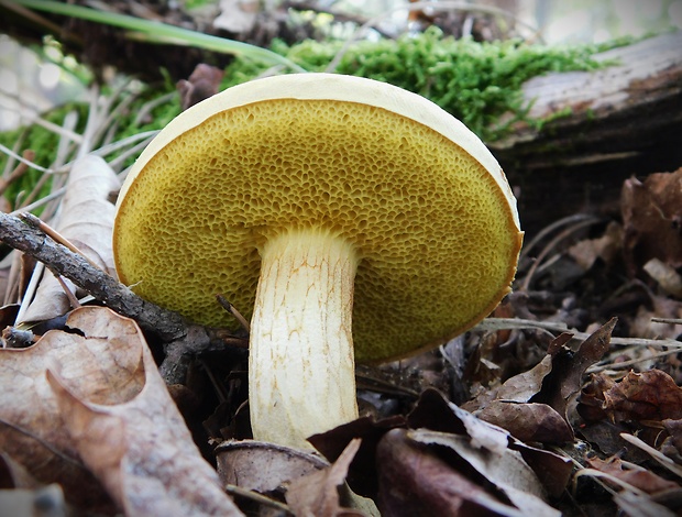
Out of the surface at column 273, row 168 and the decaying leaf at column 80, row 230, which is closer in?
the surface at column 273, row 168
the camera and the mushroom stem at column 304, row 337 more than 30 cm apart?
no
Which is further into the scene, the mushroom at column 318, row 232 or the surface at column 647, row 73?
the surface at column 647, row 73
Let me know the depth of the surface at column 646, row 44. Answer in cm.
~20.8 cm
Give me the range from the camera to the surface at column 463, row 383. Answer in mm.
~168 mm
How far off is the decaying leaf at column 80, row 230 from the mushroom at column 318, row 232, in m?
~0.056 m
